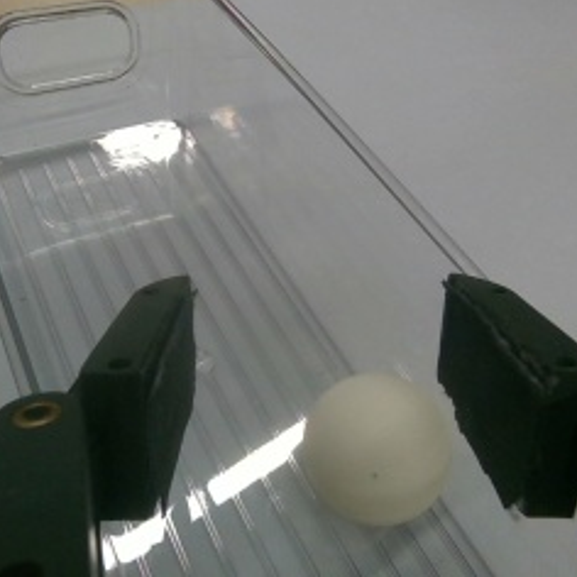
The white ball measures 0.04 meters across.
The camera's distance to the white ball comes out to 0.13 meters.
